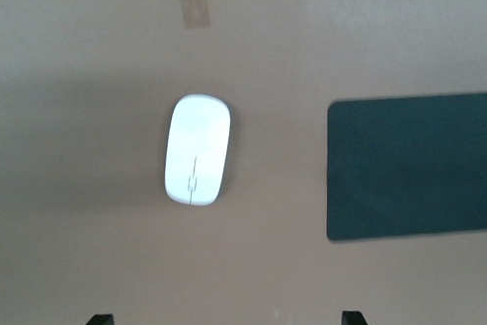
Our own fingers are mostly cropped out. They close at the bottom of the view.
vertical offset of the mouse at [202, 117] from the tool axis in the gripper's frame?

up 3.9 inches

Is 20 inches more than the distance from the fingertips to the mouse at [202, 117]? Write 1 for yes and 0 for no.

1

